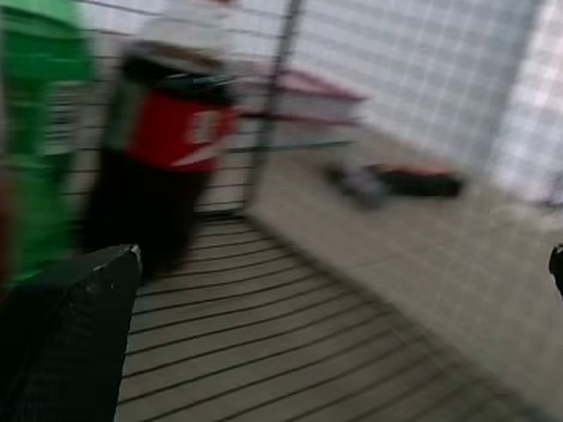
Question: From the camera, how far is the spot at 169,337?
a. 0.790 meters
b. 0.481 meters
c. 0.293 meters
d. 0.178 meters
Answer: c.

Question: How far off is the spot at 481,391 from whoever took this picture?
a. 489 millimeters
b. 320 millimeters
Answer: b.

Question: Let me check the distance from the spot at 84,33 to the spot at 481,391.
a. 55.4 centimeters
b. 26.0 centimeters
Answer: b.

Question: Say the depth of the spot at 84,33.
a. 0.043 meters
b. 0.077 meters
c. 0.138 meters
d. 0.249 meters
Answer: d.

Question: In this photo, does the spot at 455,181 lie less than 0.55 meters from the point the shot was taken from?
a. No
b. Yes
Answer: a.

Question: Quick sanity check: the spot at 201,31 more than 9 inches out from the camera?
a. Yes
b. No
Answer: a.

